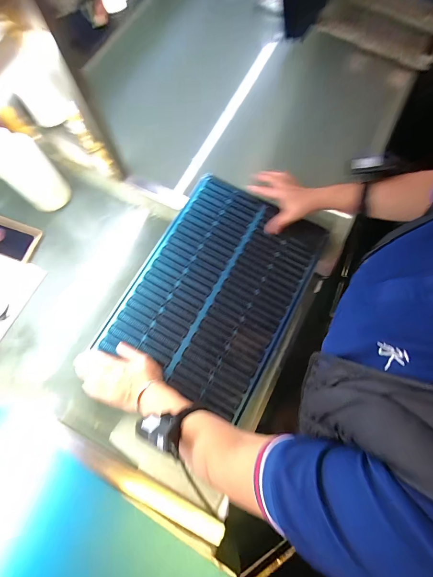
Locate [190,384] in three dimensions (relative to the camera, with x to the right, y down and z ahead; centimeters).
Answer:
(-4.7, 17.7, 50.1)

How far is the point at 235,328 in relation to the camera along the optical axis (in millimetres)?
528

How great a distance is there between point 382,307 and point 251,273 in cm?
31.5

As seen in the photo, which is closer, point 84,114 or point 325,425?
point 325,425

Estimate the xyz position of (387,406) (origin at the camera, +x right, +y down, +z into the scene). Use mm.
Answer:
(109, 75, 174)

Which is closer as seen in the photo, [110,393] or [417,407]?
[417,407]

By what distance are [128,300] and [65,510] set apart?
513 millimetres

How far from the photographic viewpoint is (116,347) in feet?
1.675

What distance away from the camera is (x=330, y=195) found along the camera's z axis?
52.0cm

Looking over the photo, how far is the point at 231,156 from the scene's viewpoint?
1.043 m

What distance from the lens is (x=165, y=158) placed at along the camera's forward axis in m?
1.395

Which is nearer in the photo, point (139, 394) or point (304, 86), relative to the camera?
point (139, 394)

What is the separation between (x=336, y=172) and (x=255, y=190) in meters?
0.692

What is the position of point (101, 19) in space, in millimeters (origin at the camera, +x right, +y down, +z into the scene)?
(-180, -420, 426)

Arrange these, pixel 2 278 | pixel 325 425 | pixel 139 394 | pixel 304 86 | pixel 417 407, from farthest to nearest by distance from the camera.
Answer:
pixel 304 86
pixel 2 278
pixel 139 394
pixel 325 425
pixel 417 407

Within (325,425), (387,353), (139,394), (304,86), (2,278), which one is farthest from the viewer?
(304,86)

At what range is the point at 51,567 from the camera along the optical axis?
55.3 centimetres

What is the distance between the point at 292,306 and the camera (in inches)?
21.32

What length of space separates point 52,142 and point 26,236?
249 mm

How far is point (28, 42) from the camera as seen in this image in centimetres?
40.5

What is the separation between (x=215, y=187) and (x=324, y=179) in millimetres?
697

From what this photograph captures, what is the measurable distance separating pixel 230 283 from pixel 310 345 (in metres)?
0.476

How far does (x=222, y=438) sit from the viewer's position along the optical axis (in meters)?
0.329
